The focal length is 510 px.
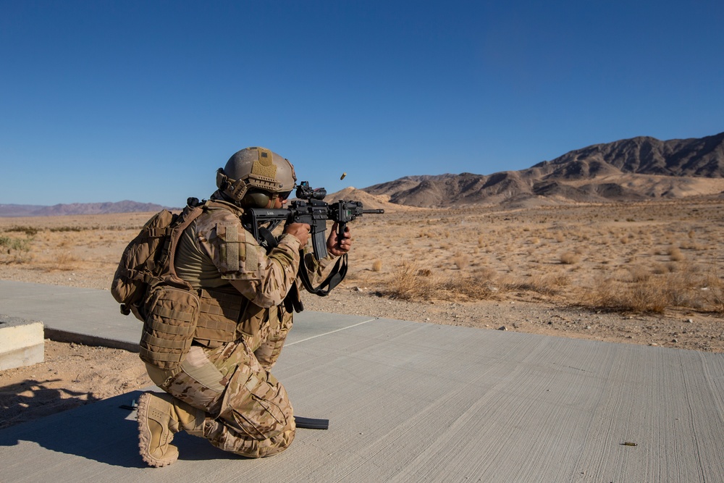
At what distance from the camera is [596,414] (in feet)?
10.2

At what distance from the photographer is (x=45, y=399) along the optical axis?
376 cm

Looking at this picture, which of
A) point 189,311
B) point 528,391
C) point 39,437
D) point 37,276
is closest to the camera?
point 189,311

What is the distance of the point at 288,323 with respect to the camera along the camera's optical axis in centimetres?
292

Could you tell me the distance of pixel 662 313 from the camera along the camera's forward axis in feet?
23.2

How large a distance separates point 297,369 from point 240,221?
1.89 metres

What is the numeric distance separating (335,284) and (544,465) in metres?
1.57

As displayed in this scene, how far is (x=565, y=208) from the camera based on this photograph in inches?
2496

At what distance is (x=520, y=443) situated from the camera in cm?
273

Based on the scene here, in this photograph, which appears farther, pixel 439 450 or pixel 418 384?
pixel 418 384

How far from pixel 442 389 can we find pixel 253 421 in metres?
1.54

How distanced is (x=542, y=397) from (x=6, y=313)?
20.3ft

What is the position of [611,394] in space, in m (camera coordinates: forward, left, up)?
(3.43, -1.68, -1.03)

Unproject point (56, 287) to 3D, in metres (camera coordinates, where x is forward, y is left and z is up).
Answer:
(8.33, 5.01, -0.76)

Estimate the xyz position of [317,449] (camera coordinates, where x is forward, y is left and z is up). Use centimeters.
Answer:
(266, 23, -109)

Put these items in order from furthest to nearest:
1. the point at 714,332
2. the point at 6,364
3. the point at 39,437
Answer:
the point at 714,332
the point at 6,364
the point at 39,437

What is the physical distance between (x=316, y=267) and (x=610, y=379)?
234 cm

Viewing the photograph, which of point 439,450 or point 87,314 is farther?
point 87,314

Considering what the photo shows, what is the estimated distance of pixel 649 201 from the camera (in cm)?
7969

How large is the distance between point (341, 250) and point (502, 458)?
1.44 m

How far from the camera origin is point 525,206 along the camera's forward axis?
261 ft

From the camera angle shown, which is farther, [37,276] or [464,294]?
[37,276]

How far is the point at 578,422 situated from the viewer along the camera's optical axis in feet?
9.81
